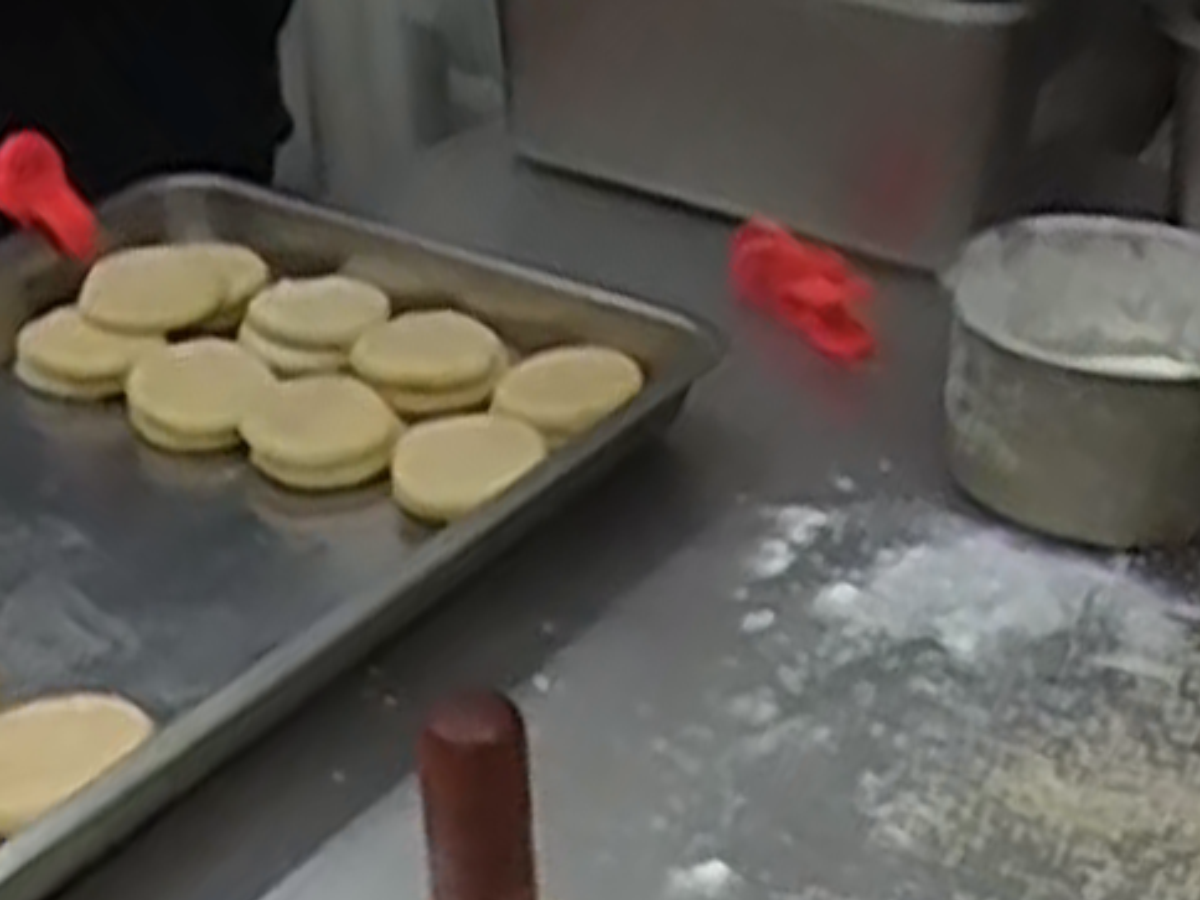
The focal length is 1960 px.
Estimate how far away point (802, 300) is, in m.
0.982
